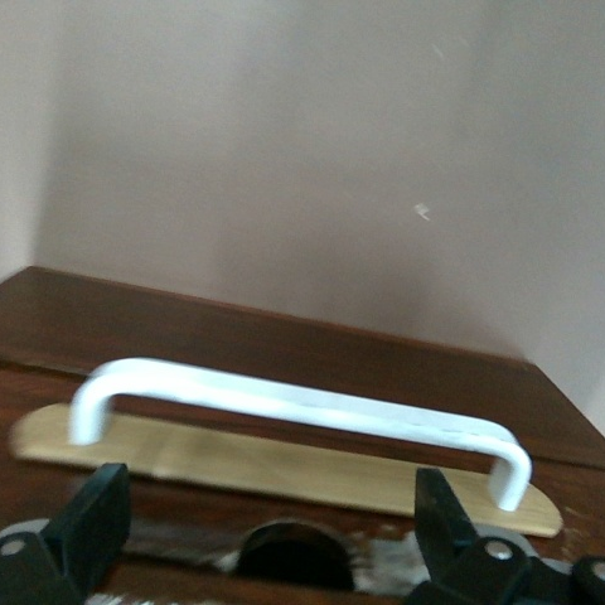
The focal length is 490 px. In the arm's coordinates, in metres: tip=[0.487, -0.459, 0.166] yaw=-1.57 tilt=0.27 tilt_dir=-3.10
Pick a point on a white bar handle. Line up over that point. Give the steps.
White bar handle: pixel (298, 410)
Spot straight below the gripper: (272, 468)
Offset right in the image ≈ 0.010 m
Offset up in the image ≈ 0.030 m
Image right, in the arm's axes = (cos(yaw), sin(yaw)) = (cos(-1.57), sin(-1.57)) = (0.001, -1.000)
Image up, in the arm's axes = (-sin(yaw), cos(yaw)) = (1.000, 0.001)
Move = offset right * image right + offset up * image up = 0.010 * (0.001, -1.000) + 0.030 * (1.000, 0.001) = (0.030, -0.010) m
Target = tip + move = (0.487, -0.459) + (0.030, -0.010) = (0.517, -0.469) m
Distance to move = sqrt(0.030^2 + (-0.010)^2) = 0.032 m
Lined up before the move (within 0.02 m)? 0.032 >= 0.02, so no
